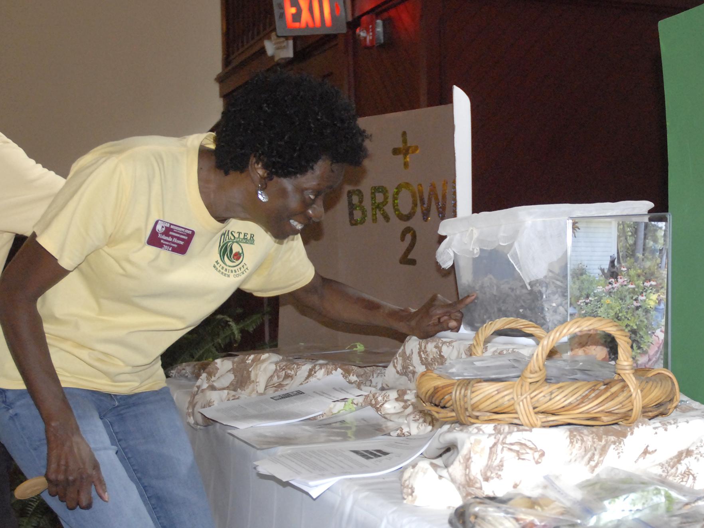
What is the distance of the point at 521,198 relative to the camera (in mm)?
2963

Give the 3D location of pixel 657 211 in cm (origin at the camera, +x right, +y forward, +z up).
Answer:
(162, 358, 28)

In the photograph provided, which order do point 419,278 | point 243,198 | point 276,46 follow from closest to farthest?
1. point 243,198
2. point 419,278
3. point 276,46

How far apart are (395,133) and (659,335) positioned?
1.40 meters

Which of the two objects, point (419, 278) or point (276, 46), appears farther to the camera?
point (276, 46)

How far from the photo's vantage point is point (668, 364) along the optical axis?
3.17 feet

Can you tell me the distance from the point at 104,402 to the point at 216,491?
0.33m

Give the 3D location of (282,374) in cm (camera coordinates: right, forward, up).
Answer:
(-16, 159, -26)

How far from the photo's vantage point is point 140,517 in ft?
3.59

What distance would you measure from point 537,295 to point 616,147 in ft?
7.33

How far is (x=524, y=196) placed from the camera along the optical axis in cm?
297

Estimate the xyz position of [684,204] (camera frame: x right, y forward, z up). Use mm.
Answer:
(574, 1168, 103)

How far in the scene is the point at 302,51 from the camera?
12.0ft

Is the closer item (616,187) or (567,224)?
(567,224)

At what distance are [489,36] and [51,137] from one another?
3.35 meters

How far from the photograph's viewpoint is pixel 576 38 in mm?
2994

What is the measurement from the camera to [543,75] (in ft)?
9.75

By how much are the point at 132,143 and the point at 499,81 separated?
6.91ft

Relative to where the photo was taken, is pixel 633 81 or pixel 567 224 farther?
pixel 633 81

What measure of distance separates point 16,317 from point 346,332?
56.8 inches

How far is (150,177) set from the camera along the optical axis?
3.73 feet

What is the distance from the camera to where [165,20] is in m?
4.95

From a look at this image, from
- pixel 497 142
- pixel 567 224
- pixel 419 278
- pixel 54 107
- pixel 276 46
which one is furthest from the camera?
pixel 54 107
